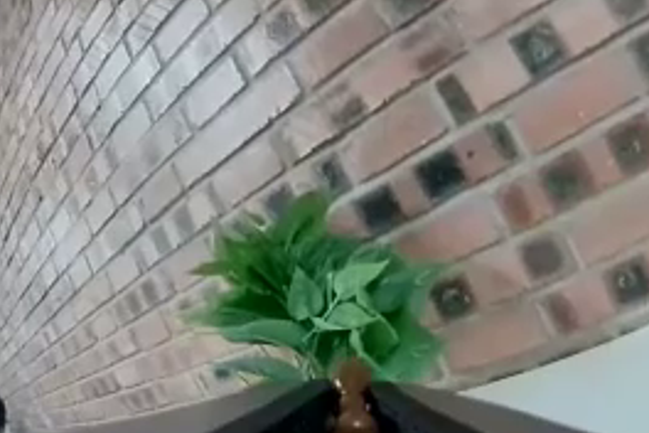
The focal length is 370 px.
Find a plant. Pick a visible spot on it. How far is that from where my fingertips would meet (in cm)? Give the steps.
Where the fingertips would meet: at (327, 379), depth ≈ 10.7 cm
Plant: at (315, 293), depth ≈ 30.1 cm
Ahead = object depth − fingertip depth = 30.1 − 10.7 = 19.4 cm
Right of the fingertips ≈ -2.2 cm
Down from the fingertips ≈ 2.1 cm
Straight-line distance = √(ahead² + right² + down²) = √(19.4² + (-2.2)² + 2.1²) = 19.6 cm
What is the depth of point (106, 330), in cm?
69.0
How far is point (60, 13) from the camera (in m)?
0.622
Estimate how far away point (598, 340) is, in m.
0.321
